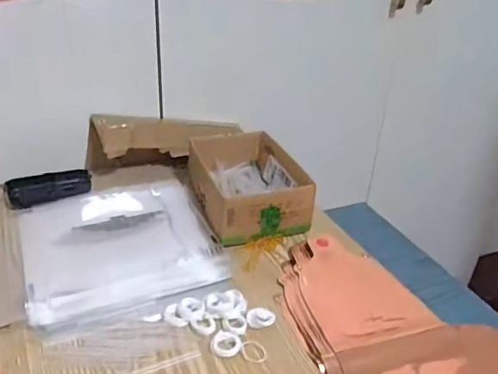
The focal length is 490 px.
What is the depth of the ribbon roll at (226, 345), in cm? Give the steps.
Edge pixels: (210, 343), (242, 343)
True size ≈ 3.1 cm
Apparent size = 242 - 210 = 32 px
Depth = focal length * true size / apparent size = 490 * 3.1 / 32 = 47.5 cm
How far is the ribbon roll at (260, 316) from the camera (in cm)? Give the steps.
Edge pixels: (245, 318), (275, 318)
True size ≈ 3.1 cm
Apparent size = 275 - 245 = 30 px
Depth = focal length * true size / apparent size = 490 * 3.1 / 30 = 50.6 cm
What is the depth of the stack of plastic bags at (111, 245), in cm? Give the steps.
Edge pixels: (25, 306), (229, 263)
True size ≈ 25.3 cm
Apparent size = sqrt((229 - 25)^2 + (306 - 263)^2) = 208 px
Depth = focal length * true size / apparent size = 490 * 25.3 / 208 = 59.6 cm
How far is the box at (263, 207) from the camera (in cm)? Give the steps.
Edge pixels: (191, 185), (316, 185)
True size ≈ 17.2 cm
Apparent size = 316 - 191 = 125 px
Depth = focal length * true size / apparent size = 490 * 17.2 / 125 = 67.4 cm
